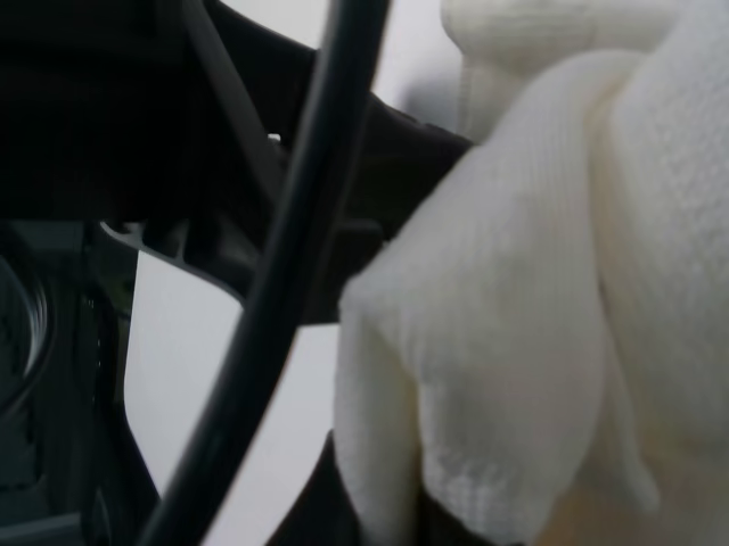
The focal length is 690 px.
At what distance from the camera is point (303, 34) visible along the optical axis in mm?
280

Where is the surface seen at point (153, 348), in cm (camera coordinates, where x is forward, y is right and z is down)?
(47.6, -14.6, 5.0)

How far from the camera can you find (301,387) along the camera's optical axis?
298 millimetres

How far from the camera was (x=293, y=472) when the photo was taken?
30.9cm

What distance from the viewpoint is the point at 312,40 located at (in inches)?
10.80

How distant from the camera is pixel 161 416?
0.471 metres

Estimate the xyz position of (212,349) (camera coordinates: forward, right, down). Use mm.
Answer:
(384, -86, 41)

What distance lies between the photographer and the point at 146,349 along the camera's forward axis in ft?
1.605

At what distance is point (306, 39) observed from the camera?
0.277 metres

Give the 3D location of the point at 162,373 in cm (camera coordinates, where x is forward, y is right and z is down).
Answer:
(46.2, -13.6, 6.5)

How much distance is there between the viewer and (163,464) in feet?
1.548

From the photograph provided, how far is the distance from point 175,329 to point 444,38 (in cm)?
28.5

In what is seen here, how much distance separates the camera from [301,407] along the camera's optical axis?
299 millimetres
